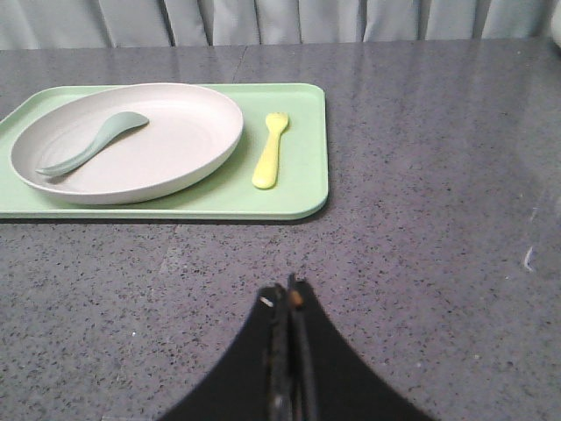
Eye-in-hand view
Q1. What's the distance to pixel (394, 112) from the camera position in m?
A1. 0.51 m

Q2. Next: pixel (368, 73) or pixel (483, 190), which is closer to the camera?
A2. pixel (483, 190)

Q3. What distance separates pixel (216, 296) from pixel (311, 215) in m?
A3. 0.11 m

Q4. Which one is deeper in the image, pixel (216, 296) or pixel (311, 215)?
A4. pixel (311, 215)

Q5. I'd like the distance from the camera to pixel (30, 160). In m, please.
A5. 0.42 m

Q6. Depth to pixel (98, 122), please. In m, please.
A6. 0.50 m

Q7. Straight-line distance, pixel (368, 73) to pixel (30, 160) in m?
A7. 0.44 m

